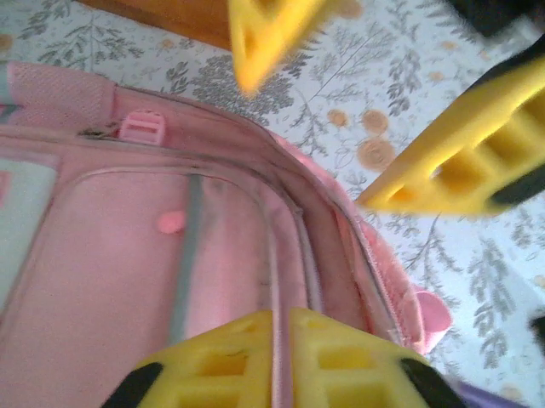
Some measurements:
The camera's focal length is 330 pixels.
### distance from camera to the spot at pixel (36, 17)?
It's 14.6 in away.

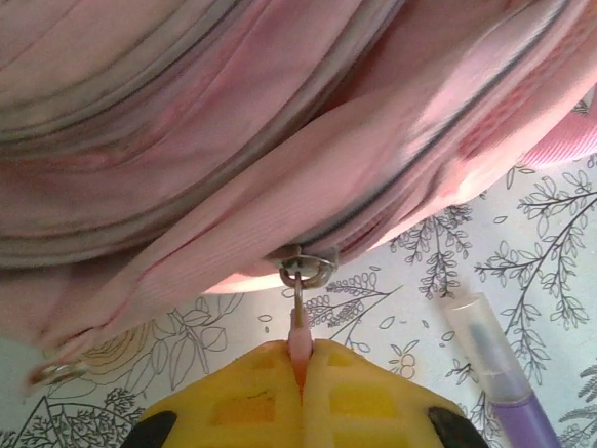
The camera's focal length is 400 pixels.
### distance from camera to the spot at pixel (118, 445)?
It's 5.2 in away.

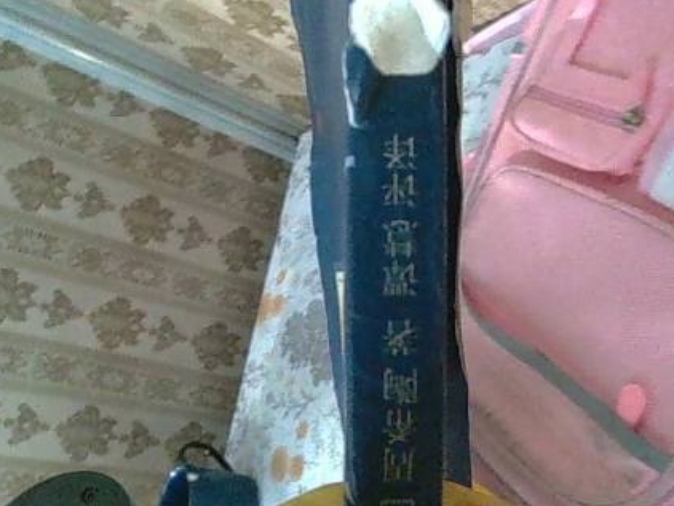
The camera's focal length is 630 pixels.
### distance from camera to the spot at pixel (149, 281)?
It's 33.5 in away.

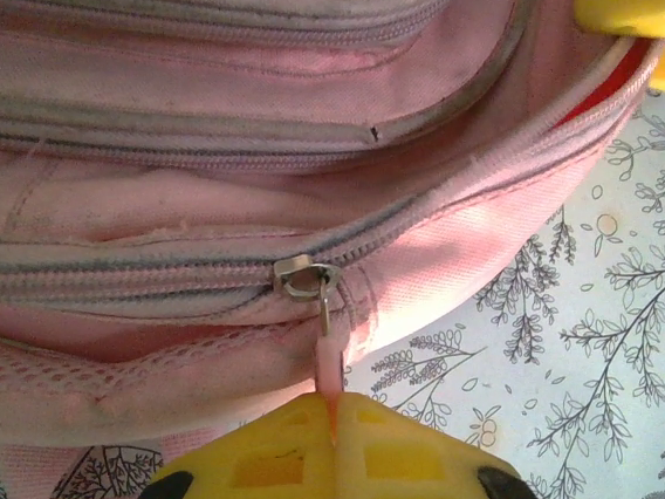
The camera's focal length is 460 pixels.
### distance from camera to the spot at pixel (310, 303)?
It's 4.1 in away.

